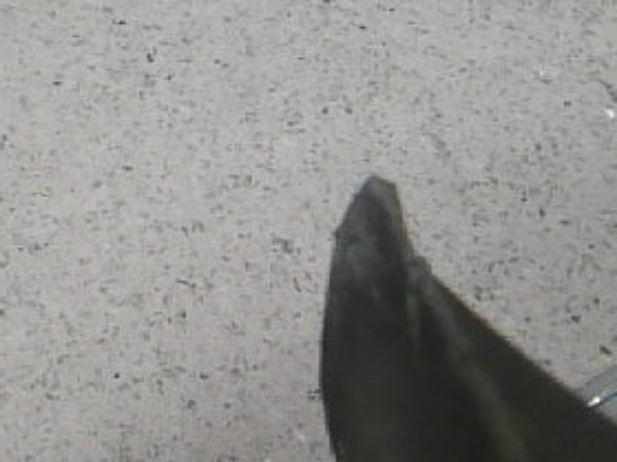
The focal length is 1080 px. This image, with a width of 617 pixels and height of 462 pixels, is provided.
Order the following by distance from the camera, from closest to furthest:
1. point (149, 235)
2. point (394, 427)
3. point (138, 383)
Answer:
point (394, 427) < point (138, 383) < point (149, 235)

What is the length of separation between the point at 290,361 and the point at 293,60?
10.7cm

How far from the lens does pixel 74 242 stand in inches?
12.98

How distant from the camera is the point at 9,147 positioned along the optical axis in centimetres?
34.1

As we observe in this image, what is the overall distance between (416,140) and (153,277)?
100mm

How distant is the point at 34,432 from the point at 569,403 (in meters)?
0.237

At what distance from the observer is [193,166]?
34.8 cm

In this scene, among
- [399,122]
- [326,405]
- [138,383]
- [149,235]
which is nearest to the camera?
[326,405]

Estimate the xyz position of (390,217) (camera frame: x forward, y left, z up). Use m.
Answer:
(0.114, -0.008, 0.001)

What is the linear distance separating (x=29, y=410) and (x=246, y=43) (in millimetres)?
144

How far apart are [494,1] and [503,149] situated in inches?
2.48

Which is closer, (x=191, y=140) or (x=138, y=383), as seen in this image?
(x=138, y=383)

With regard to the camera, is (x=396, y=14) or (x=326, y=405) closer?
(x=326, y=405)

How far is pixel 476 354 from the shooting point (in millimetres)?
96

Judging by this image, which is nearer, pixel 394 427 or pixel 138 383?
pixel 394 427

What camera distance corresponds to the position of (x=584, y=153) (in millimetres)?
373

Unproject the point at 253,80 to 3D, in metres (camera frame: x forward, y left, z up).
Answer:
(0.366, 0.018, 0.050)

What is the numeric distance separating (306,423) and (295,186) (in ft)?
0.245

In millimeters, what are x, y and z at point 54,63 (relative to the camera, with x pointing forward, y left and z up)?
(358, 86, 56)

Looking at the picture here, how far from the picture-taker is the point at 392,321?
0.354 ft

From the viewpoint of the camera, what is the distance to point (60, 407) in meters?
0.307

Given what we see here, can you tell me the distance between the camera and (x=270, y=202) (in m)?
0.346

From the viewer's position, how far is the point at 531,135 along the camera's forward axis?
14.69 inches
